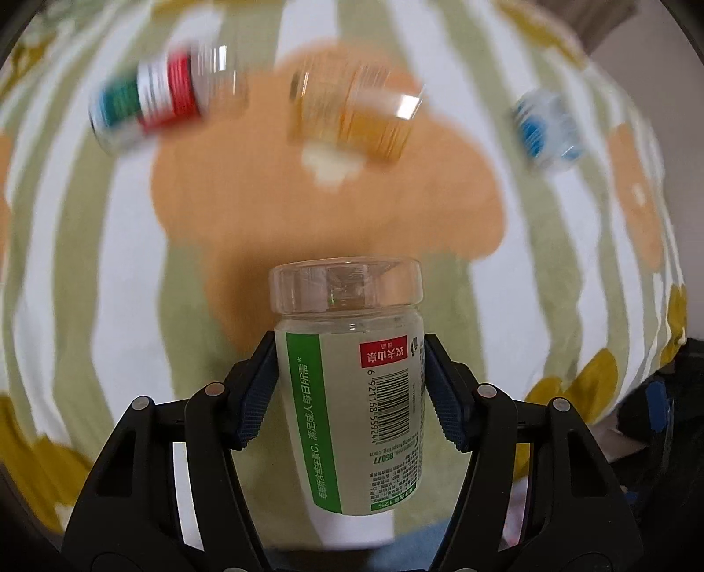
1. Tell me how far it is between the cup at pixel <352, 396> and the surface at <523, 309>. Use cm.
16.0
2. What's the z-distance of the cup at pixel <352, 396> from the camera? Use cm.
8.2
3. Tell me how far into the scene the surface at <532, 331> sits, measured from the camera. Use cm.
17.4
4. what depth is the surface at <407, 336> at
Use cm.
8.9
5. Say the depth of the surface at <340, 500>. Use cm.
7.8
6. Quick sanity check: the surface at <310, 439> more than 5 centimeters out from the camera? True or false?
true
